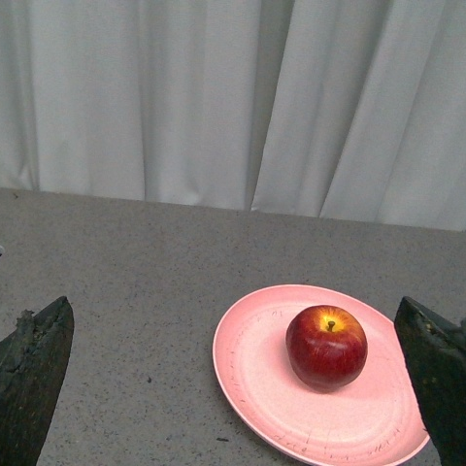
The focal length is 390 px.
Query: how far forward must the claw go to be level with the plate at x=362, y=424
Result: Roughly 15.2 centimeters.
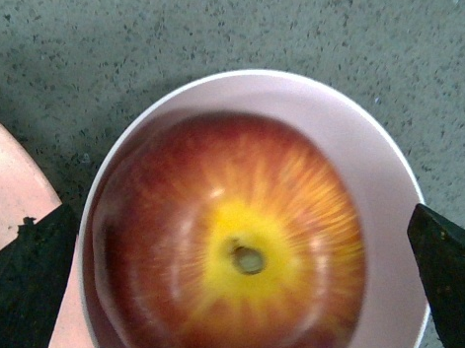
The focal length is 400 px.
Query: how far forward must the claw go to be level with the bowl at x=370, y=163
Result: Roughly 3.3 centimeters.
